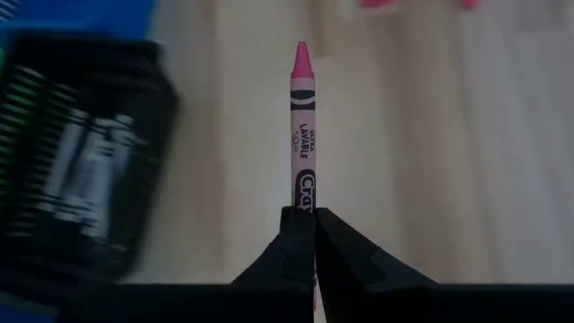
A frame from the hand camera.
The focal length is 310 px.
Between the pink crayon at (x=301, y=127) and the point at (x=320, y=90), the one lying at greater depth is the point at (x=320, y=90).
Of the two, the point at (x=367, y=226) and the point at (x=183, y=86), the one nearest the camera is the point at (x=367, y=226).
Measured point to point, the pink crayon at (x=301, y=127) and the point at (x=183, y=86) are 16 centimeters apart.
The segment joining the point at (x=367, y=226) and the point at (x=320, y=90) has a length of 10 centimeters.
Checking the point at (x=212, y=85) against the point at (x=444, y=134), the one with less depth is the point at (x=444, y=134).
